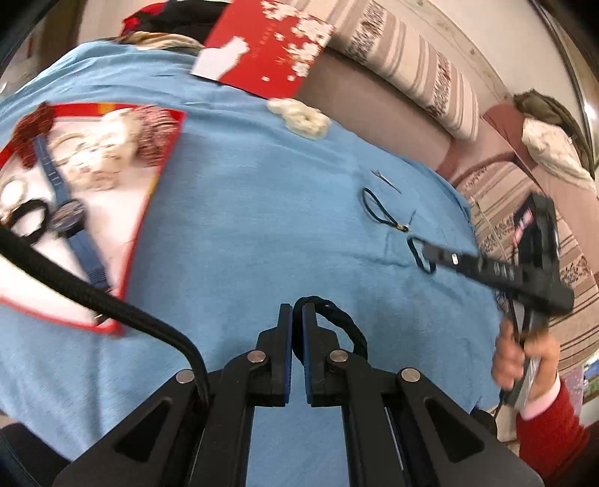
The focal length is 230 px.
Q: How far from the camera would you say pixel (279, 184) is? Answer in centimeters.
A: 27.9 centimeters
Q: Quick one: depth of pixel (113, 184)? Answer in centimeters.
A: 15.8 centimeters
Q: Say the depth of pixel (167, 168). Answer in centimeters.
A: 21.2 centimeters
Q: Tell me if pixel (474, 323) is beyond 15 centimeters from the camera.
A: Yes
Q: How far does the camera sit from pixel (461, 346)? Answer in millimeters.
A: 287 millimeters
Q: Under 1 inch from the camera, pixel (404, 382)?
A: No
